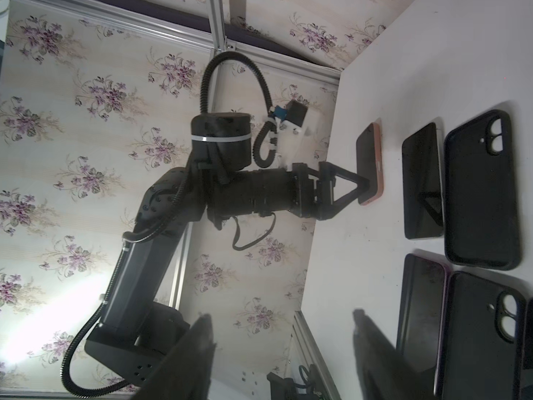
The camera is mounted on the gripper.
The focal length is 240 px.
1. How long is the black phone case seen at (482,231)? Reply in plain English.
About 0.153 m, I think.
2. The black phone case seen at (482,231) is how far from the camera? Reply in plain English.
Around 0.252 m.
